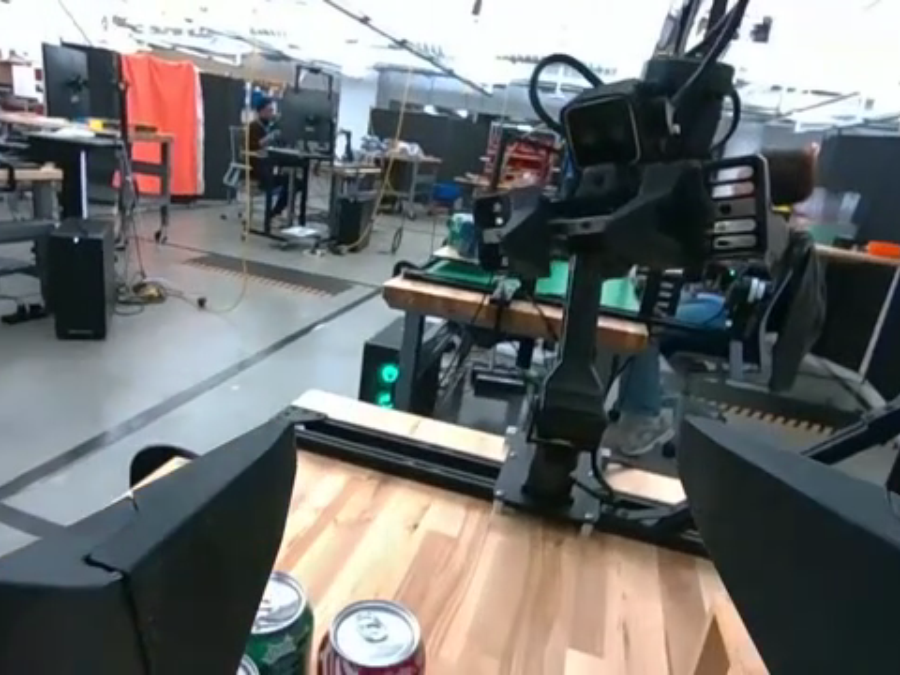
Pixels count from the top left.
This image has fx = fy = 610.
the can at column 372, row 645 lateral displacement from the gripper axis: 0.049 m to the left
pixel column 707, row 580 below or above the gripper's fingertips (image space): below
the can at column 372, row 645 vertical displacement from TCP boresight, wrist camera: 0.238 m down
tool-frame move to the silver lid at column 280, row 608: 0.108 m to the left, 0.227 m down and 0.199 m forward
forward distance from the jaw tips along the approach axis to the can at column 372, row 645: 0.180 m
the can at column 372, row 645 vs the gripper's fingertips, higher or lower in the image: lower
